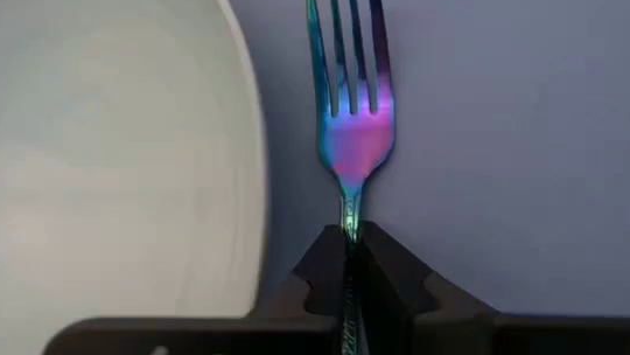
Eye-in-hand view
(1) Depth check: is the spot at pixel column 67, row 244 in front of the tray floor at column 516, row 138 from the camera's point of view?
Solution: no
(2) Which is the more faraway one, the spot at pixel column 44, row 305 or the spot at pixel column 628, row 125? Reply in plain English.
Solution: It's the spot at pixel column 44, row 305.
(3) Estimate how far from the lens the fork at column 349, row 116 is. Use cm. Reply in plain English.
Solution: I'd say 11.2cm.
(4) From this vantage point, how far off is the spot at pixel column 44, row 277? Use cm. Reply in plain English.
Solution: 14.4cm, roughly.
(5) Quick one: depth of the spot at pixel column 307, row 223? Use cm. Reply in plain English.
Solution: Roughly 11.7cm from the viewpoint.
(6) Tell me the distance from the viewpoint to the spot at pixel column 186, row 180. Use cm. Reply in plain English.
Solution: 12.9cm or so.
